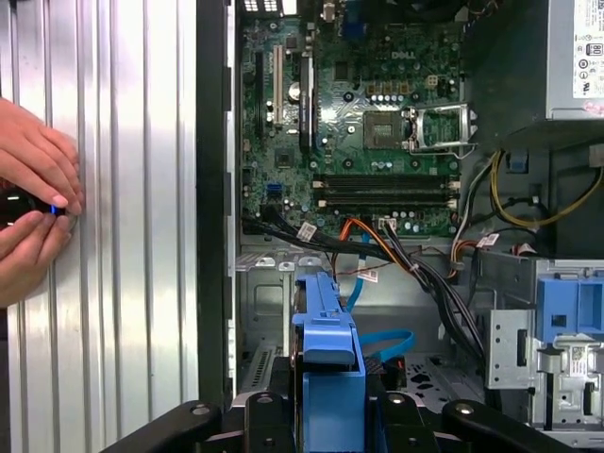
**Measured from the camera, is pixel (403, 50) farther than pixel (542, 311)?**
Yes.

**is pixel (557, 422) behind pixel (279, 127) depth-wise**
No.

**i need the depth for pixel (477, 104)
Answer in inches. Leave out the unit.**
15.5

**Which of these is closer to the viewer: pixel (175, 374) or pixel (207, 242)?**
pixel (207, 242)

